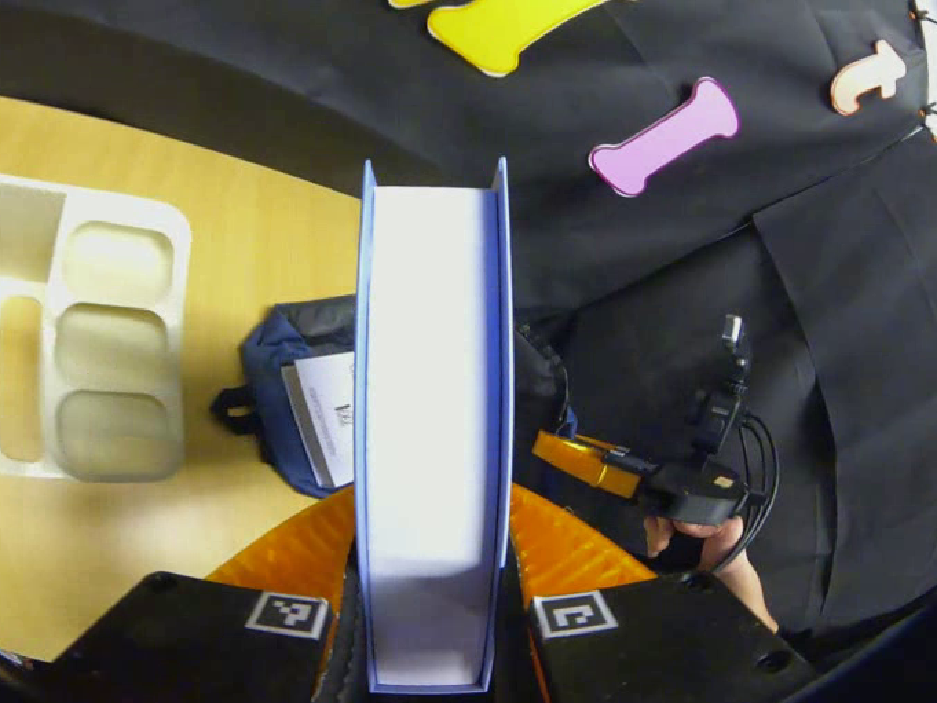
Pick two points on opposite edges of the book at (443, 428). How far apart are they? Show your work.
Real size ≈ 4.3 cm
Edges: (354, 428), (512, 428)
Apparent size = 512 - 354 = 158 px
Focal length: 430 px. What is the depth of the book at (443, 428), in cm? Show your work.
Distance from the camera = focal length · real size / apparent size = 430 · 4.3 / 158 = 11.7 cm
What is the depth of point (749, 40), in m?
0.369
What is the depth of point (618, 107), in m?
0.528
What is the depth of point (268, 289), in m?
0.548
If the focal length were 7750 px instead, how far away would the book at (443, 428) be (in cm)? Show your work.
Distance from the camera = focal length · real size / apparent size = 7750 · 4.3 / 158 = 210.9 cm
